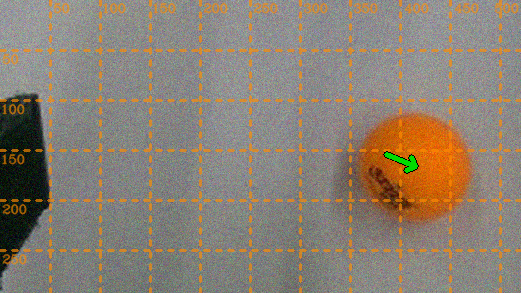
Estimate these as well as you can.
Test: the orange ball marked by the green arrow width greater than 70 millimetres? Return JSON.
{"result": false}

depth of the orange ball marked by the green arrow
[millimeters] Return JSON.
{"result_mm": 171}

